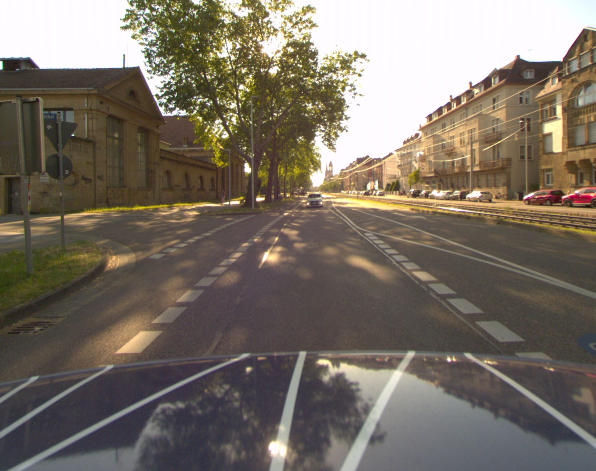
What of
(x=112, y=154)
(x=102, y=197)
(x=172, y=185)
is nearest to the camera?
(x=102, y=197)

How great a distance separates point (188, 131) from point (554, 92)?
51090mm

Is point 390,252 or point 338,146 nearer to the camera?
point 390,252

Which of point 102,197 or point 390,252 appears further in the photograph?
point 102,197

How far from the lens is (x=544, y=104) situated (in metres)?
33.9

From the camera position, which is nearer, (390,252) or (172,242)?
(390,252)

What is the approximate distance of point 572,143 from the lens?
29638 millimetres

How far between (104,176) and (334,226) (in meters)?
17.4

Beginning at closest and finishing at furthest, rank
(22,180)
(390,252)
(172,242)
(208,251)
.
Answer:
(22,180) → (390,252) → (208,251) → (172,242)

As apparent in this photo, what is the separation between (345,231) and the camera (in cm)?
1208

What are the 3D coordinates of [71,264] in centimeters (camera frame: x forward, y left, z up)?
(679, 464, -55)

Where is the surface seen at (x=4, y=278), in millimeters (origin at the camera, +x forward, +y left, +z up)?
(5755, 5056, -700)

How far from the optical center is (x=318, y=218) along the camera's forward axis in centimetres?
1787

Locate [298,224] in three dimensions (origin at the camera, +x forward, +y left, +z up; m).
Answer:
(14.63, 0.00, 0.55)

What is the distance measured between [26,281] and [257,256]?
14.1 feet

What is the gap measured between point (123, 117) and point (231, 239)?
1926 cm

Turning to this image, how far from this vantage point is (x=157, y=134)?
28.8 m

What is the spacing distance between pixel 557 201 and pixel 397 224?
2429 cm

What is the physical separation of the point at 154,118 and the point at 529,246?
28.8 metres

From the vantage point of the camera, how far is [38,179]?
16.4ft

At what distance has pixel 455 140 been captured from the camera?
55.2 metres

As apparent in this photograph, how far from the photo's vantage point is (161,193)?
3095cm

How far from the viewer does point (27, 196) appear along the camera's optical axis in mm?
16313
